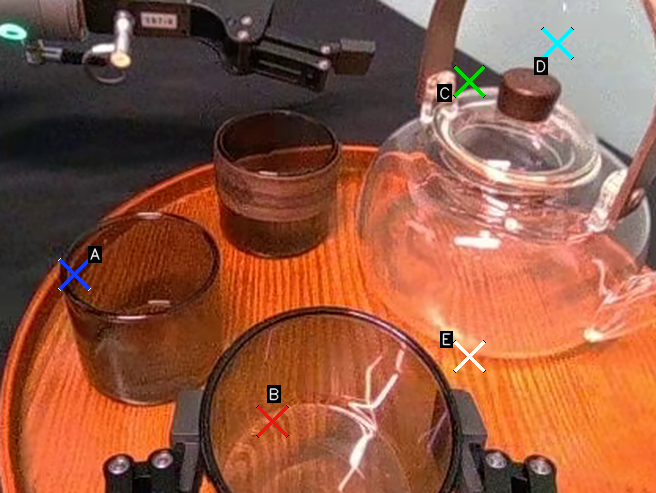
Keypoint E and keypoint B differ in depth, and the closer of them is keypoint B.
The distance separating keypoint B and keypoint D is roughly 442 millimeters.
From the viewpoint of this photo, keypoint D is 519 millimeters away.
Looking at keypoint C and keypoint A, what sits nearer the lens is keypoint A.
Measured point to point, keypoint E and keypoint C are 331 millimeters apart.
